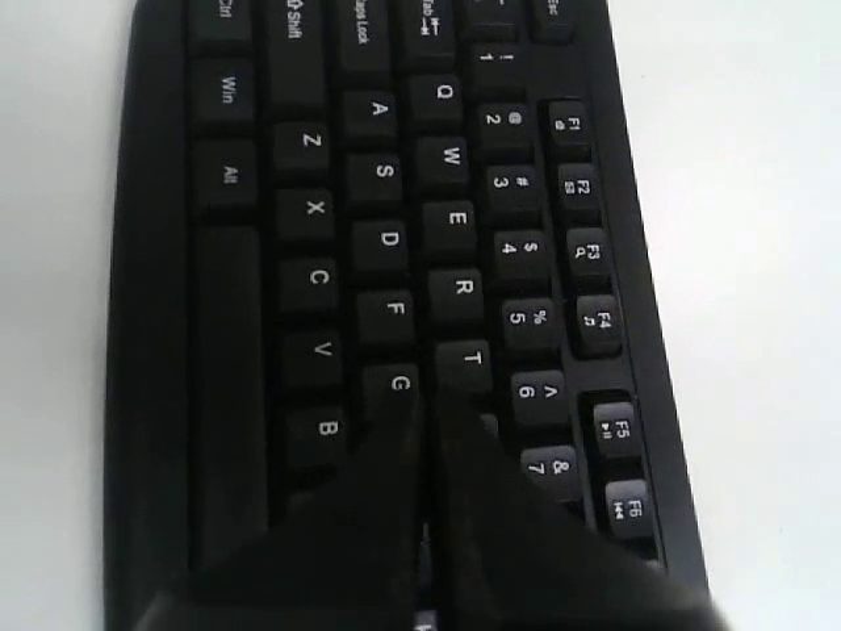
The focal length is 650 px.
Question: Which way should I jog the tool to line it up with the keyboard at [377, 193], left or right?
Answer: left

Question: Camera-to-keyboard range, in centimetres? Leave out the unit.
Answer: 17

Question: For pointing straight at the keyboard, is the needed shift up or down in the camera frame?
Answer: up

